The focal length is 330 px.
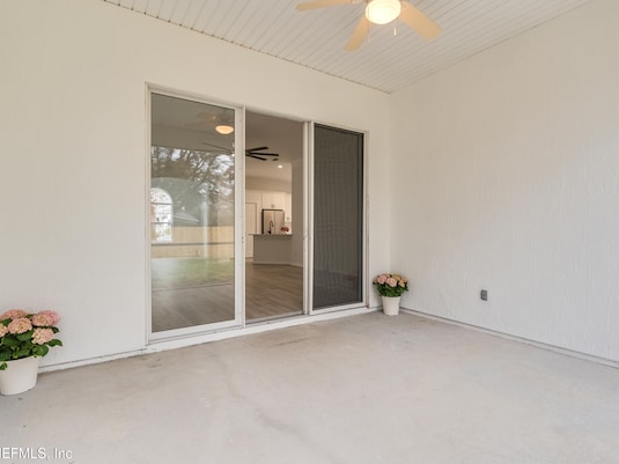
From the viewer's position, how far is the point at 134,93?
2.95m

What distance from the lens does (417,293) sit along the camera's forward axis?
14.3 ft

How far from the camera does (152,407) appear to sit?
2127mm

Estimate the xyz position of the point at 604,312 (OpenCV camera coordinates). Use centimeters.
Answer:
(249, 68, 274)

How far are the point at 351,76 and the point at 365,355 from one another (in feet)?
11.1

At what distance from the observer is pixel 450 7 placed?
2852 mm

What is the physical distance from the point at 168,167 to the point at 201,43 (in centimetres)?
129

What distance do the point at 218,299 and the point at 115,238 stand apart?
1167 mm

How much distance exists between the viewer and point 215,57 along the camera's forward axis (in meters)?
3.37

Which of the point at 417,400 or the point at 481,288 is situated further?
the point at 481,288

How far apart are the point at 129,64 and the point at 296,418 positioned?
3148 millimetres

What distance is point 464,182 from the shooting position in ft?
12.4

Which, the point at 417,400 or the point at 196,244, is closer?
the point at 417,400

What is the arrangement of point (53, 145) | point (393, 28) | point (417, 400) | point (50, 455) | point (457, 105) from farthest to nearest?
point (457, 105)
point (393, 28)
point (53, 145)
point (417, 400)
point (50, 455)

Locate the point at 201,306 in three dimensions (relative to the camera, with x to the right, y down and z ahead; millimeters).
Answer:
(-1108, 765, 3444)

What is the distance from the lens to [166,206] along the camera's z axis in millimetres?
3236

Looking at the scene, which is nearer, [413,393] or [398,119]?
[413,393]

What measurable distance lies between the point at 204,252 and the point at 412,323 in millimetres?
2557

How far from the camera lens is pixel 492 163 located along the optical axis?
3.50 meters

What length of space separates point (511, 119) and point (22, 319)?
4502 mm

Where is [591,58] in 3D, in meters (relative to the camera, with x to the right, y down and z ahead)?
(2.44, -1.50, 2.78)

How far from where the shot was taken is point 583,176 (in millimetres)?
2842

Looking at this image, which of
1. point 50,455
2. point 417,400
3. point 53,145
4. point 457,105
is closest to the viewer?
point 50,455
